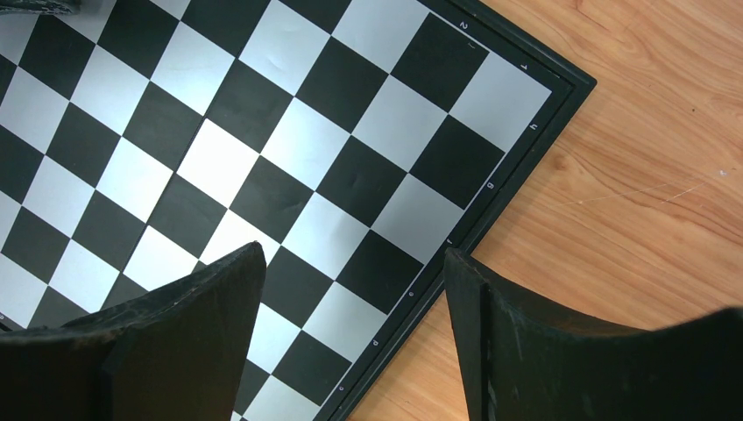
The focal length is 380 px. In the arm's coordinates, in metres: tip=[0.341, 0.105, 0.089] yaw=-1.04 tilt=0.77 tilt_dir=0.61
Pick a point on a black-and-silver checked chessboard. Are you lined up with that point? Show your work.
Black-and-silver checked chessboard: pixel (305, 126)
Where the gripper would land if it went straight down: (365, 231)
Offset right in the image ≈ -0.031 m
Offset up in the image ≈ 0.055 m
Image right, in the arm's axes = (cos(yaw), sin(yaw)) = (cos(-1.04), sin(-1.04)) = (0.506, -0.862)
Image up, in the arm's axes = (-sin(yaw), cos(yaw)) = (0.862, 0.506)
Move = offset right · image right + offset up · image up = -0.031 · (0.506, -0.862) + 0.055 · (0.862, 0.506) = (0.032, 0.055) m
Goal = tip + move = (0.341, 0.105) + (0.032, 0.055) = (0.373, 0.160) m
Length of the move = √(0.032² + 0.055²) = 0.064 m
Lined up (within 0.02 m)? 0.064 ≥ 0.02, so no
